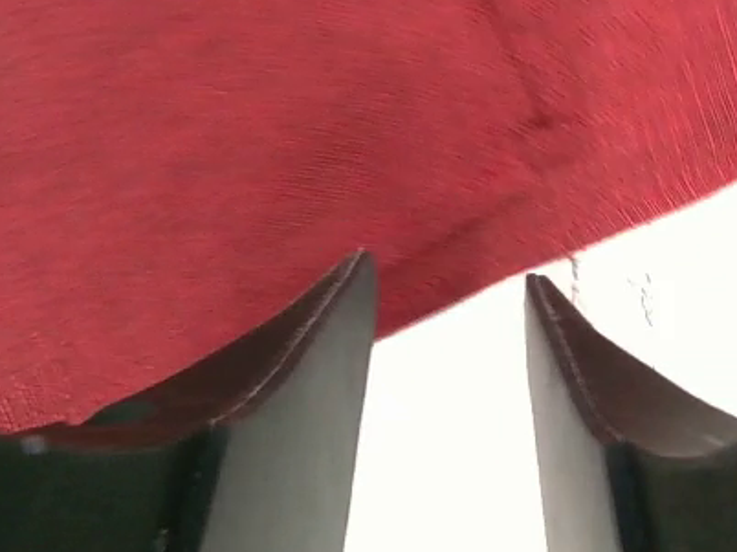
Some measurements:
Gripper aimed at the dark red napkin seen at (239,19), within 1.2 in? -> nope
The dark red napkin seen at (239,19): still ahead of the fingertips after they advance 1 in in the direction they face? -> yep
